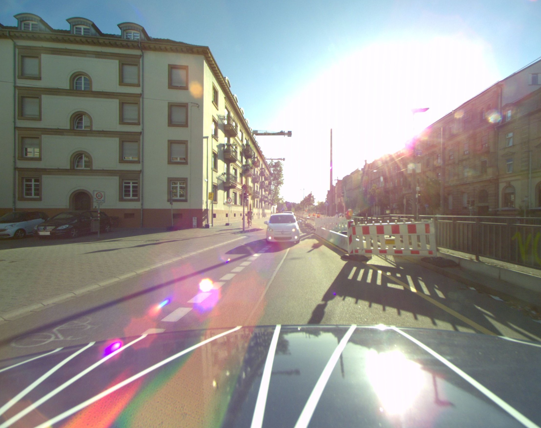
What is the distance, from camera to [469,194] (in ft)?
112

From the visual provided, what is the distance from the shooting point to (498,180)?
2938cm

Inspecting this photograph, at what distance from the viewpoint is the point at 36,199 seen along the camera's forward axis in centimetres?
1827

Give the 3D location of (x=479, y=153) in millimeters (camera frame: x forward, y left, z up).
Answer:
(32381, -31543, 9110)

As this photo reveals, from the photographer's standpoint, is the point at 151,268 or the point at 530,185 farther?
the point at 530,185

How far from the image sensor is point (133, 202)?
1875 centimetres

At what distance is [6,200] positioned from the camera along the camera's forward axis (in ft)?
59.7

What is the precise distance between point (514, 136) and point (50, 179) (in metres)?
49.7

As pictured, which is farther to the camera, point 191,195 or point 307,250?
point 191,195

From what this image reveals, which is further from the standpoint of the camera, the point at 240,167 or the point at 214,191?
the point at 240,167

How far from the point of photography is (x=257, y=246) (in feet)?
35.6

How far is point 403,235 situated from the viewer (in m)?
5.98

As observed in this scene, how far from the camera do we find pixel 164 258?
8.29 metres

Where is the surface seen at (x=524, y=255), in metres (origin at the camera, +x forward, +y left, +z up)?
(3.67, -4.38, -0.72)

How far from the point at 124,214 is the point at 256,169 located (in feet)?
101

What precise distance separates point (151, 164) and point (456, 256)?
67.0ft

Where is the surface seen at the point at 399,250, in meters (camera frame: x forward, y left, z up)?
(7.84, -4.65, -1.31)

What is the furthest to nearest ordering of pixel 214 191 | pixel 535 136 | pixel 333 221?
1. pixel 535 136
2. pixel 214 191
3. pixel 333 221

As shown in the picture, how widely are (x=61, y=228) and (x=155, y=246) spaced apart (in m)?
6.26

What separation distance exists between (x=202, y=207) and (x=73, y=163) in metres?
10.7

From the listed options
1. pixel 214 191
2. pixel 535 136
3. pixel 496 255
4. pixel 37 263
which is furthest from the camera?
pixel 535 136

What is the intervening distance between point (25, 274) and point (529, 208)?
136 ft

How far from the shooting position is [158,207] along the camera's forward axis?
18937mm
